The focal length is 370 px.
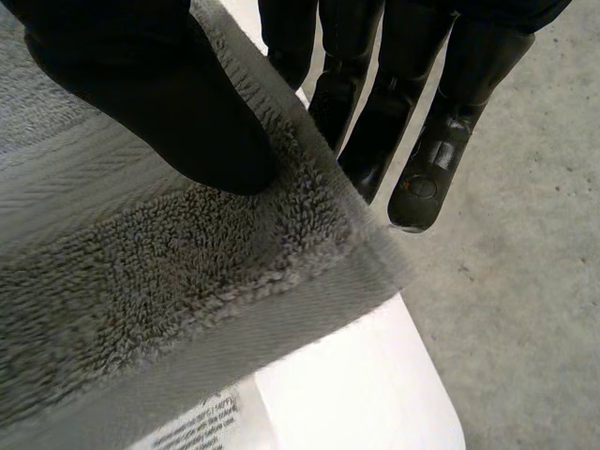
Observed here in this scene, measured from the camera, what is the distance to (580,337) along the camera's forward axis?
48.4 centimetres

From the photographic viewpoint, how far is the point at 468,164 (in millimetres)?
541

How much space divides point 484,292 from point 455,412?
19.6 cm

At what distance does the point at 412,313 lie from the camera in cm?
59.6

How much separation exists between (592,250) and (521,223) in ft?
0.28

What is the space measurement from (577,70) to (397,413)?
19.39 inches

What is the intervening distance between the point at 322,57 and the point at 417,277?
0.41 meters

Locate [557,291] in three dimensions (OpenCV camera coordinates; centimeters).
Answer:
(35.2, 9.4, 49.4)

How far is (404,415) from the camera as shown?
0.47 meters

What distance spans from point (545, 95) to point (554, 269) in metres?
0.23

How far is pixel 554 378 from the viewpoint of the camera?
1.647ft

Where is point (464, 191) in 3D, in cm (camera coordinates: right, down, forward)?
(24.8, -4.5, 54.5)

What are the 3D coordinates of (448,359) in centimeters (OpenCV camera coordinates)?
(23.7, 21.5, 57.3)

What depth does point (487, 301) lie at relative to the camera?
539 mm

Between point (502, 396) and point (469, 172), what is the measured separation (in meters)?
0.33

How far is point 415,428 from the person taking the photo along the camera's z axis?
470 millimetres

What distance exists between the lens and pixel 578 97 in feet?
1.54

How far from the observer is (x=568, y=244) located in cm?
48.5
